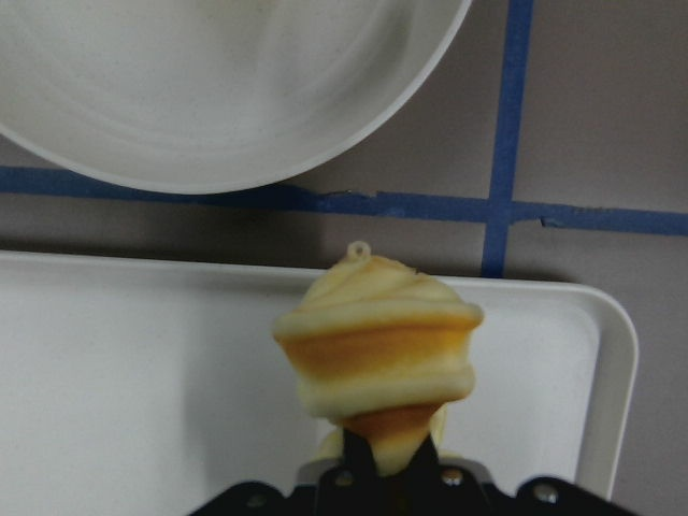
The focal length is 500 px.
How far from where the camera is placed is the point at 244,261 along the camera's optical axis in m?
0.217

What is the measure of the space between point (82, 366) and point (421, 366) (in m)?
0.158

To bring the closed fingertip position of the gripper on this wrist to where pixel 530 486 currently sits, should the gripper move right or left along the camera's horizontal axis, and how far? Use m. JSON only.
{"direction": "right", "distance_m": 0.028}

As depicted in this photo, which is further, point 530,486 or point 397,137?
point 397,137

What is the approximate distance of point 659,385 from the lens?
242mm

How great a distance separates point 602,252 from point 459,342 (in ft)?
0.424

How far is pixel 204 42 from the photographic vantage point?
0.196m

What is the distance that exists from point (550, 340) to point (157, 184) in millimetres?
183

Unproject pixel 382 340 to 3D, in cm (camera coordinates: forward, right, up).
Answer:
(13.2, 0.9, -2.2)

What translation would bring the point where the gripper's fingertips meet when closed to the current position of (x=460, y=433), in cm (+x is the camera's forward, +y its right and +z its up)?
(7.7, 4.2, -2.6)

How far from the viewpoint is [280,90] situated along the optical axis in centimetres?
20.2

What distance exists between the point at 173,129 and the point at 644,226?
0.211 meters

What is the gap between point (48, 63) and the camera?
0.603 feet

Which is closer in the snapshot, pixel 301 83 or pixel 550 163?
pixel 301 83

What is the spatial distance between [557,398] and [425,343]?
5.41 inches

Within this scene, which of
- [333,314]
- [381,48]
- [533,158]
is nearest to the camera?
[333,314]

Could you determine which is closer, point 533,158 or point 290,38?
point 290,38

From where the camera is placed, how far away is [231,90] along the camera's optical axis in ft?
0.657

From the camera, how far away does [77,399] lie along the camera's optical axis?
0.714 feet

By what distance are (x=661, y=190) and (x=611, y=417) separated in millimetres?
107

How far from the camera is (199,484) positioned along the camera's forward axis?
9.02 inches

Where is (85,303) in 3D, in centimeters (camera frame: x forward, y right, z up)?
(21.1, -11.0, -1.9)

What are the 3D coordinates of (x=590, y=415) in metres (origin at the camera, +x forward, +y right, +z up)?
(0.236, 0.116, -0.075)

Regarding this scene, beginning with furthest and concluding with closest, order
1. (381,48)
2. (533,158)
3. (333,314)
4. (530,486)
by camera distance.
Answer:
(533,158) → (381,48) → (333,314) → (530,486)

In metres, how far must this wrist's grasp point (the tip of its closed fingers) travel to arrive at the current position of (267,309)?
0.083

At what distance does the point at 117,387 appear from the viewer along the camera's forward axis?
0.716 ft

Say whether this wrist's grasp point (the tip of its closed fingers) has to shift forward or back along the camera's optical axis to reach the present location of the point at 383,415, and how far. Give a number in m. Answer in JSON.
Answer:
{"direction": "back", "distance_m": 0.029}
